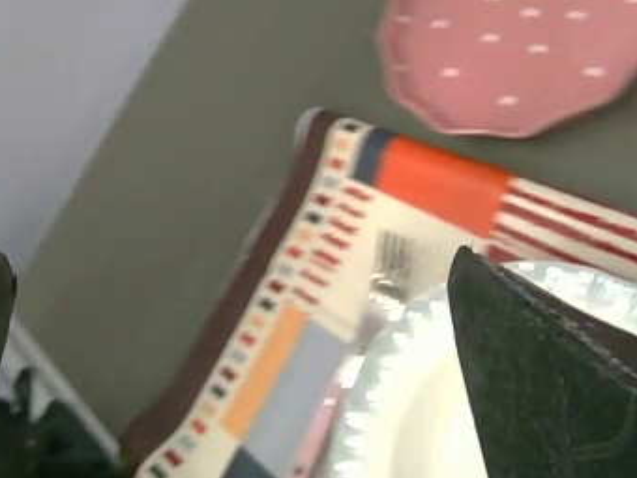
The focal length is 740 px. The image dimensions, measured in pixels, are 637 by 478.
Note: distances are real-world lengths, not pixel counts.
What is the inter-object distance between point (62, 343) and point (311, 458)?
0.293 m

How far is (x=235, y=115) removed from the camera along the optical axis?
620 millimetres

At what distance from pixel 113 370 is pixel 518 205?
351 mm

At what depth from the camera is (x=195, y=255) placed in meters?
0.591

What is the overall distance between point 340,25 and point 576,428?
0.524 meters

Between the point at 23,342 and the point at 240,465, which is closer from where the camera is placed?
the point at 240,465

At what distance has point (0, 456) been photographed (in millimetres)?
447

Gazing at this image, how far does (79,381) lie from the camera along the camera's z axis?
619 mm

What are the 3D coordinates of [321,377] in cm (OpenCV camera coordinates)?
(0.1, 8.8, 48.6)

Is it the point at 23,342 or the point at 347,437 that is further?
the point at 23,342

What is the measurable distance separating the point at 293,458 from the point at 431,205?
0.182 meters

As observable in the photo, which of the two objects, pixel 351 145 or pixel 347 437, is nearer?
pixel 347 437

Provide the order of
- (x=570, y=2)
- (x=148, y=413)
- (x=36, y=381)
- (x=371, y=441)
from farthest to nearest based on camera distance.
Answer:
1. (x=36, y=381)
2. (x=148, y=413)
3. (x=570, y=2)
4. (x=371, y=441)

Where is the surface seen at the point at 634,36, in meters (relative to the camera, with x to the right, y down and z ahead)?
(0.183, -0.118, 0.435)

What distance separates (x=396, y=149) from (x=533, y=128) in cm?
9.4

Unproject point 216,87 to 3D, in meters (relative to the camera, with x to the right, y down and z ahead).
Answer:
(-0.092, -0.136, 0.646)

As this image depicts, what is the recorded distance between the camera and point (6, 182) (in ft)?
2.357

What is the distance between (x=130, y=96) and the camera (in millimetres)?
720

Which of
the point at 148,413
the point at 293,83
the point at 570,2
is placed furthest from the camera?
the point at 293,83

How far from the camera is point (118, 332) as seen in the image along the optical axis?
0.610m

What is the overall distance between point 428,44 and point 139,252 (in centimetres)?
29.9

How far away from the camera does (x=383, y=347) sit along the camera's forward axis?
1.395 feet

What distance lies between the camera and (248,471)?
494mm
